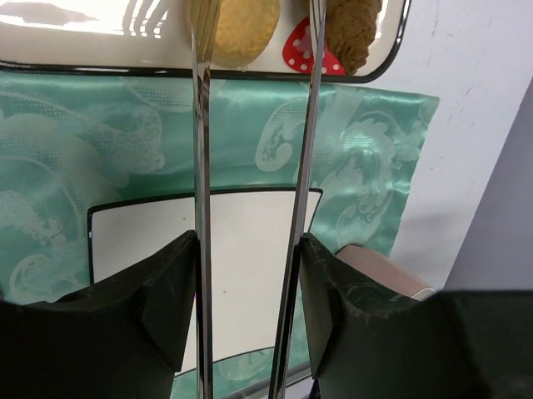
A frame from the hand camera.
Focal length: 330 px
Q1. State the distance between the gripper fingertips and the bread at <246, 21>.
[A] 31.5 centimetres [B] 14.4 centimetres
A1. [B]

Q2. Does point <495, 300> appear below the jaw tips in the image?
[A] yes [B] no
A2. [A]

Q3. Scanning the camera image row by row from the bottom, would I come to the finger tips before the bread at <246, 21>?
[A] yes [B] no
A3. [A]

